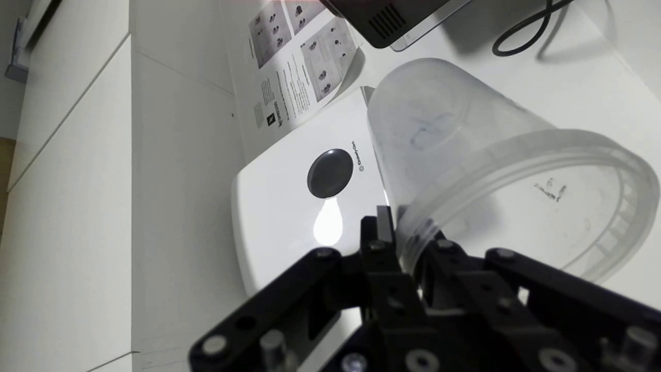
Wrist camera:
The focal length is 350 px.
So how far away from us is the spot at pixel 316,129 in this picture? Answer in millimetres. Depth: 555 mm.
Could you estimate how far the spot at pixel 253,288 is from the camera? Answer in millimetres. About 584 mm from the camera.
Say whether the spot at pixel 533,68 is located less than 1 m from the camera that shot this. yes
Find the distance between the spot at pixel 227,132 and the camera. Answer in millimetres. Looks like 842 mm.
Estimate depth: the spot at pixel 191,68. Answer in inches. It's about 33.1 in away.
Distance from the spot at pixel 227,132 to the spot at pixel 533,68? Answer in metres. That's roughly 0.628 m.
